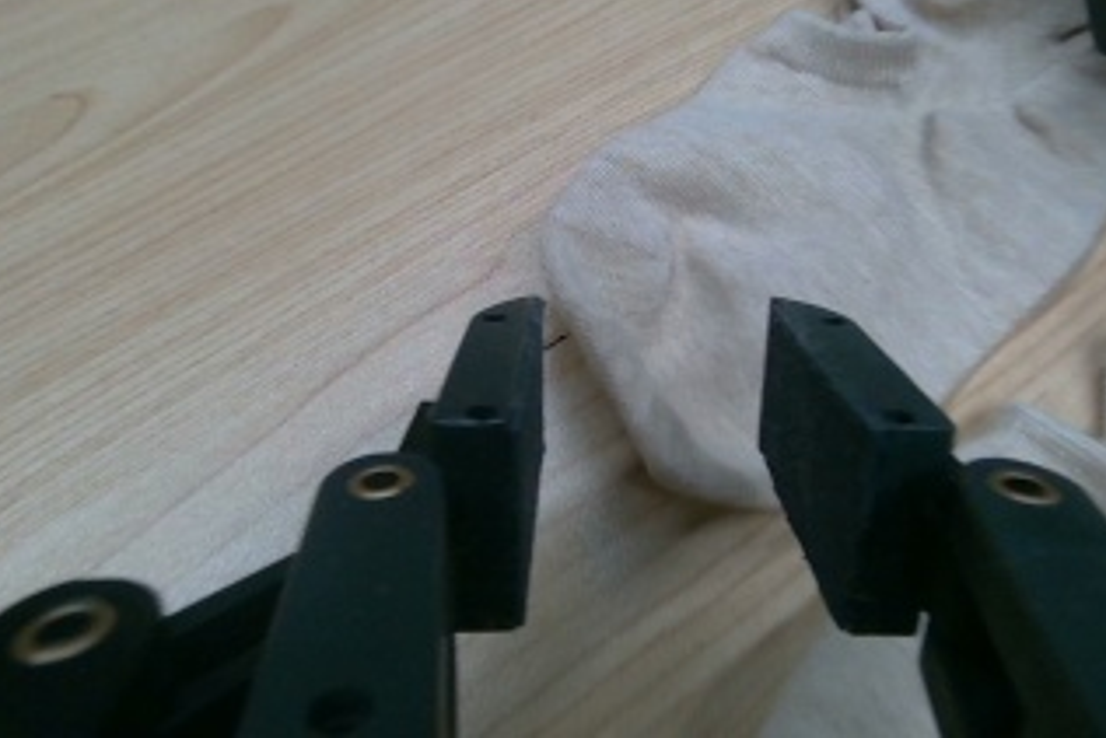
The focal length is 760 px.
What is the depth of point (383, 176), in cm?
16.2
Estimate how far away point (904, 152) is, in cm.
16.6
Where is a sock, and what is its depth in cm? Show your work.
Location: (883, 176)
Edge pixels: (753, 42), (987, 352)
Apparent size = √((987 − 753)² + (352 − 42)²) = 388 px
True size ≈ 8.8 cm
Distance = focal length × true size ÷ apparent size = 760 × 8.8 ÷ 388 = 17.2 cm
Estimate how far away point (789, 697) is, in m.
0.114
